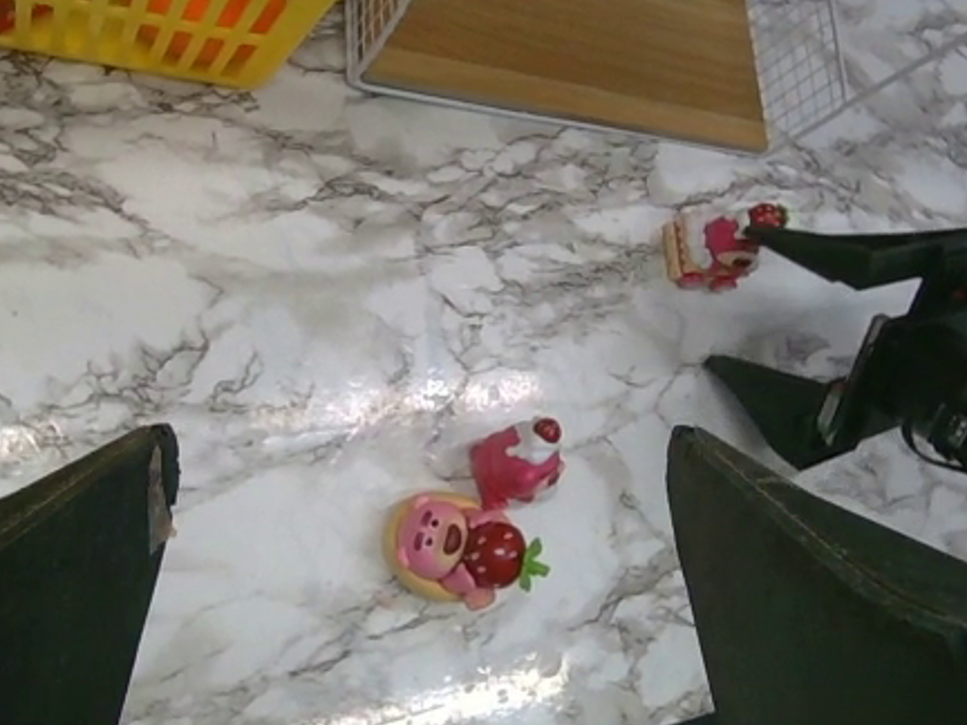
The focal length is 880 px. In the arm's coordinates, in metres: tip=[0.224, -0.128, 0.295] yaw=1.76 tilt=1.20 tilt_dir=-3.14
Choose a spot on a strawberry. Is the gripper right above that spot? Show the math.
Strawberry: at (498, 560)
Going straight down, the gripper lands at: (178, 541)
Error right in the image ≈ 0.136 m
Error up in the image ≈ -0.009 m
Image right, in the arm's axes = (cos(yaw), sin(yaw)) = (cos(1.76), sin(1.76)) = (-0.188, 0.982)
Image up, in the arm's axes = (-sin(yaw), cos(yaw)) = (-0.982, -0.188)
Move = error right · image right + error up · image up = 0.136 · (-0.188, 0.982) + (-0.009) · (-0.982, -0.188) = (-0.017, 0.135) m
Target = tip + move = (0.224, -0.128) + (-0.017, 0.135) = (0.207, 0.007) m
Length of the move = √((-0.017)² + 0.135²) = 0.136 m
Lined up (within 0.02 m)? 0.136 ≥ 0.02, so no
